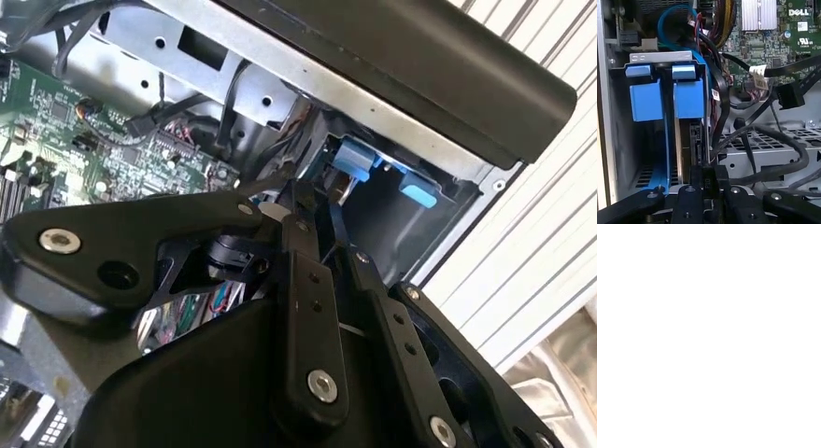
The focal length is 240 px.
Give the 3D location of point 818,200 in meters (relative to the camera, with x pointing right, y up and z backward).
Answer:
(0.102, -0.083, -0.234)

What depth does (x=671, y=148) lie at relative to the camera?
209 millimetres

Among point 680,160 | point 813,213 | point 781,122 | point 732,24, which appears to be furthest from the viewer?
point 781,122

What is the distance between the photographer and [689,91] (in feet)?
0.549

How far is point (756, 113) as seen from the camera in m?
0.306

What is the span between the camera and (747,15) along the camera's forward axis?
0.292 m

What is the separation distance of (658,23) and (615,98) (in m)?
0.093

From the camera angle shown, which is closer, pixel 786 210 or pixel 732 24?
pixel 786 210

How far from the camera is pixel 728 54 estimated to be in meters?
0.292

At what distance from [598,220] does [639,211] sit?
17mm

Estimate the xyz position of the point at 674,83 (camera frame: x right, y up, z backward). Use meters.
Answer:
(-0.024, 0.020, -0.164)

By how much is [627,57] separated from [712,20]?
0.402ft

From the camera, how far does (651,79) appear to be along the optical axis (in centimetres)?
16.5

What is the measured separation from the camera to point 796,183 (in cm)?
23.8

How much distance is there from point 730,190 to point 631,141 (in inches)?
5.09

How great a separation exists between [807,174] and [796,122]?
0.107 meters

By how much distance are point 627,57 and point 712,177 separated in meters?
0.114

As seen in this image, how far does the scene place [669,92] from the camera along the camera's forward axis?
7.00 inches

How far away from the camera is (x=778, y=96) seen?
0.140 meters

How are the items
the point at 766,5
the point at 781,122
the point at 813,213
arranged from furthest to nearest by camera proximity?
1. the point at 781,122
2. the point at 766,5
3. the point at 813,213

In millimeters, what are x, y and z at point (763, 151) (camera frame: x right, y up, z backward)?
(54, -39, -242)

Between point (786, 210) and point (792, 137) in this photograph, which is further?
point (792, 137)

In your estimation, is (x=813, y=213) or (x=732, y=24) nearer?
(x=813, y=213)
